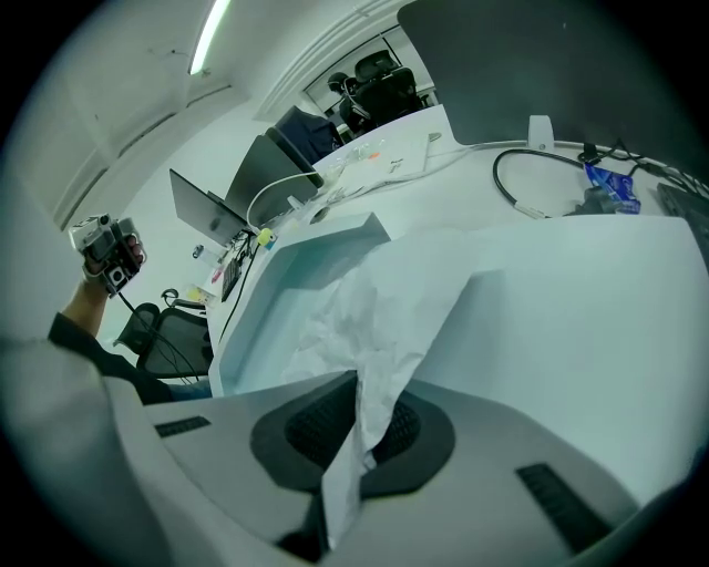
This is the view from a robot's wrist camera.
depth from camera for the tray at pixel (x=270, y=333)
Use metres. 0.266 metres
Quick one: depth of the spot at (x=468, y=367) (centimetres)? 11.0 centimetres
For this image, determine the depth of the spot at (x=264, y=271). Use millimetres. 263 millimetres
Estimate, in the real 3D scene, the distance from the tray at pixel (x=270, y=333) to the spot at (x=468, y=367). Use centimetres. 28.4 centimetres
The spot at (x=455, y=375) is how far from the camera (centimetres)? 11.2 centimetres
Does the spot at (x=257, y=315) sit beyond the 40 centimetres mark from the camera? No
